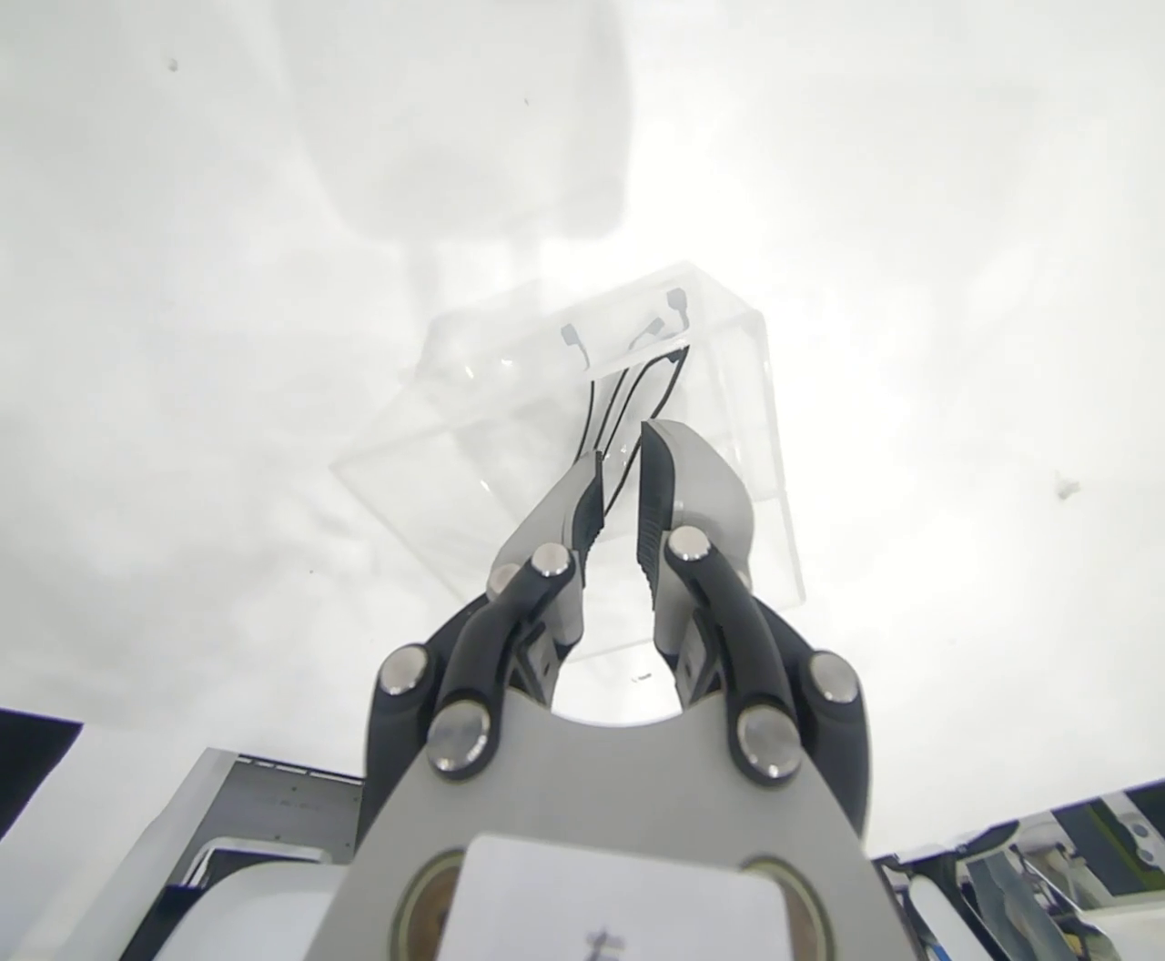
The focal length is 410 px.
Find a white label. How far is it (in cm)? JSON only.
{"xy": [528, 899], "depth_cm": 4.2}
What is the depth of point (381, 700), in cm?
6.4
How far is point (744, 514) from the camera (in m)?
0.09
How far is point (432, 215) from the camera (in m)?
0.10
